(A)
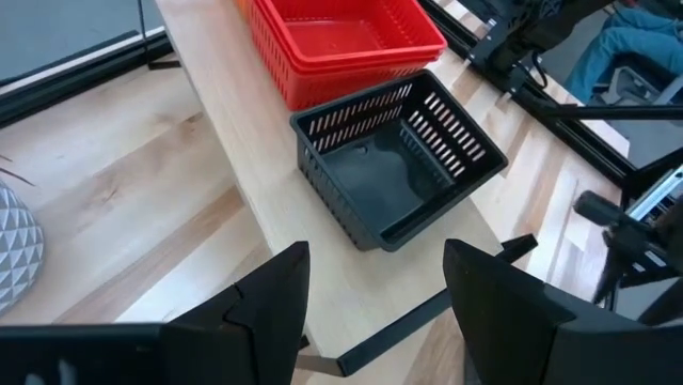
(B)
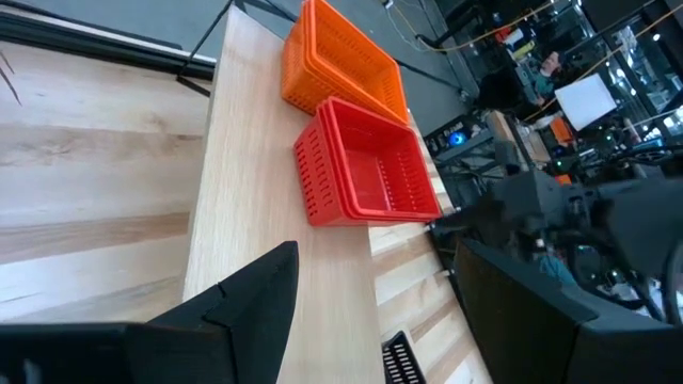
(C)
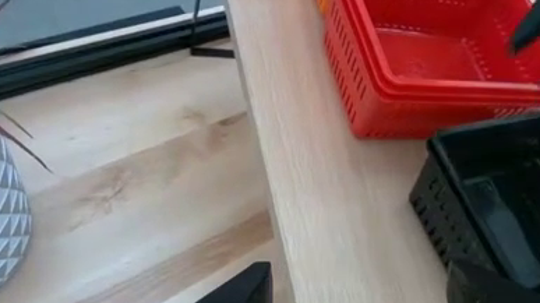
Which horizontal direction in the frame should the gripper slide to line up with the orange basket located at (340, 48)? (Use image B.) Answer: Left.
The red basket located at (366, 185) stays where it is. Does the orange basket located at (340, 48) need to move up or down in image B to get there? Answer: Down.
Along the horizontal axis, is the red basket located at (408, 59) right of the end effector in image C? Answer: Yes.
